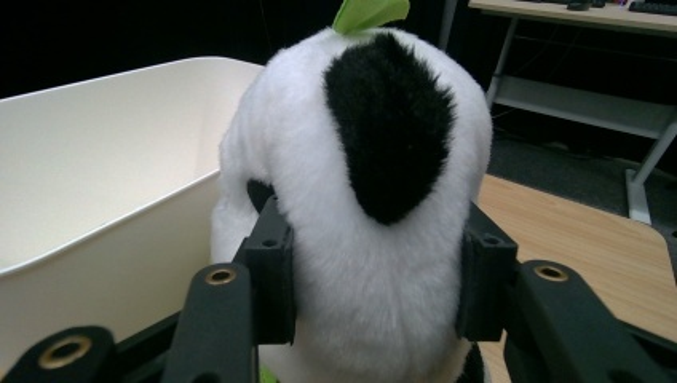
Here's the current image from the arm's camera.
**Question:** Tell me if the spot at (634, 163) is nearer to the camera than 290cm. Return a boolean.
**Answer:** true

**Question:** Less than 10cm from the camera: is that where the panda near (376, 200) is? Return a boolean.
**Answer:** true

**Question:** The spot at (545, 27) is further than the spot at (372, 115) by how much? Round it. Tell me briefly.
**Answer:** Roughly 153cm farther from the camera.

